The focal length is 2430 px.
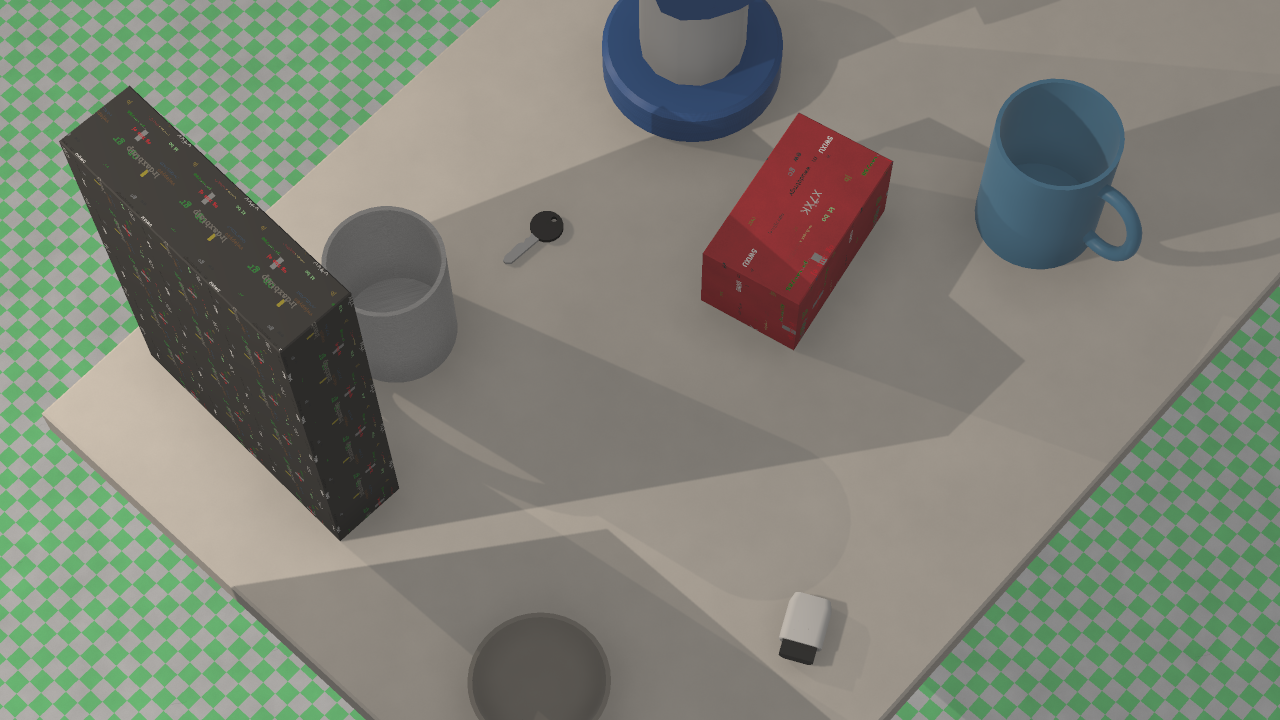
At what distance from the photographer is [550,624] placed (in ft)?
4.936

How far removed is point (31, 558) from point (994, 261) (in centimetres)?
111.1

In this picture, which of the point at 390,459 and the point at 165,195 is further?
the point at 390,459

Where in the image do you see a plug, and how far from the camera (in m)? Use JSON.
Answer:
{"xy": [804, 627], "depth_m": 1.509}

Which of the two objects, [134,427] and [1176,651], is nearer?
[134,427]

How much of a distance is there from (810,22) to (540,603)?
46.9cm

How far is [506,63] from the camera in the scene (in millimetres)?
1698

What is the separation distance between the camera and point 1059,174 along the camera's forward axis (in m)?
1.654

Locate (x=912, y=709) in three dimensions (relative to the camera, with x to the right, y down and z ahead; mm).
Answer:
(254, 326, 2266)

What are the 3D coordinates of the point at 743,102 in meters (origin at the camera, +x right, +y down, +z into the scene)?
(0.070, -0.174, 1.645)

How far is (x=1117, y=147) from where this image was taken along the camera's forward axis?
5.096ft

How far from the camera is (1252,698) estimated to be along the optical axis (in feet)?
7.444

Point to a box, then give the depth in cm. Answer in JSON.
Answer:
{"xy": [236, 310], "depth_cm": 130.5}

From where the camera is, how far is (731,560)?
1539 millimetres

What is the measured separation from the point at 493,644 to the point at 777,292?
285 mm

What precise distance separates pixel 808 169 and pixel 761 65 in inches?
4.30

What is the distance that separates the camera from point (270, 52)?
8.453ft

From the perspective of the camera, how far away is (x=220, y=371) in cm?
145.7

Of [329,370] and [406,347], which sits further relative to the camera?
[406,347]
